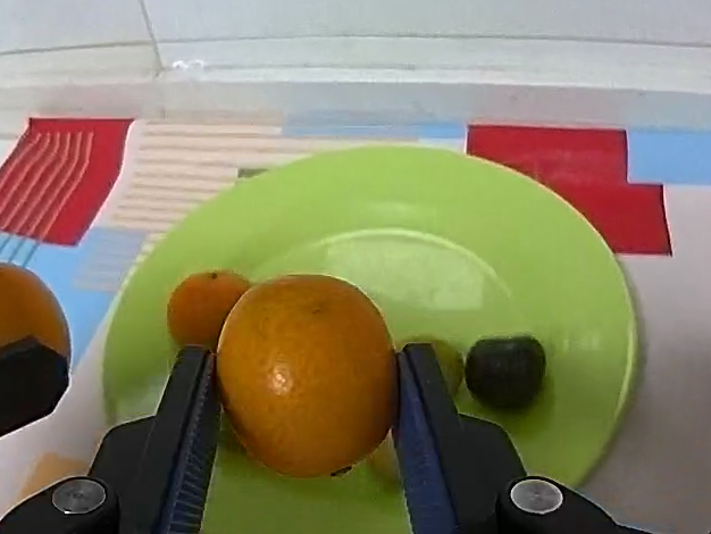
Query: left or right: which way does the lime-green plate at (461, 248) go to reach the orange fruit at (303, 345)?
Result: Left.
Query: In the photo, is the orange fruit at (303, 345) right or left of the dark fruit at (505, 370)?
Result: Left.
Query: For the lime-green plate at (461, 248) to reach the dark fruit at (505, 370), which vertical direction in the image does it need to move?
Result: Down.
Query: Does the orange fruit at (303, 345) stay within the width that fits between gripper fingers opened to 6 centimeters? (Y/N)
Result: Y.
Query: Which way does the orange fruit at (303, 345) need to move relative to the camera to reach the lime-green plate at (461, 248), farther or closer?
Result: Farther.
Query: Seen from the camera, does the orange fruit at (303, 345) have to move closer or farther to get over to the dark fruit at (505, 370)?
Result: Farther.
